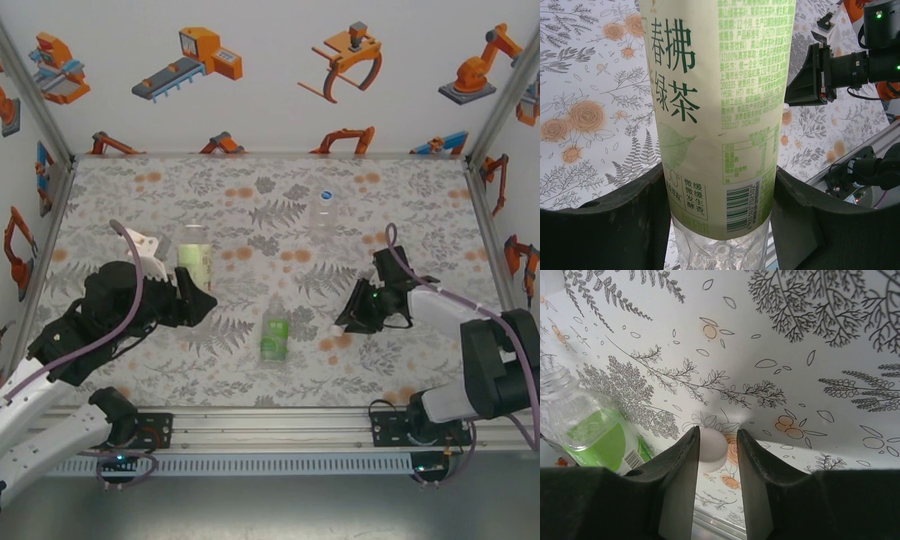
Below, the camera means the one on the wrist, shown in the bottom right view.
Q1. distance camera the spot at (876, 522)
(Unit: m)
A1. 0.030 m

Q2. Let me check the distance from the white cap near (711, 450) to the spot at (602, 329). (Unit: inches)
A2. 4.5 in

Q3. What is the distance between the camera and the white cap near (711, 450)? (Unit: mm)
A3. 150 mm

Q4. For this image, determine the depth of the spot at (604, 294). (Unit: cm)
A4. 13.2 cm

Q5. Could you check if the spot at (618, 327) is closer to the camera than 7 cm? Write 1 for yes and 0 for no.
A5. 0

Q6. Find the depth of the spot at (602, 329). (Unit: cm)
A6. 15.6 cm

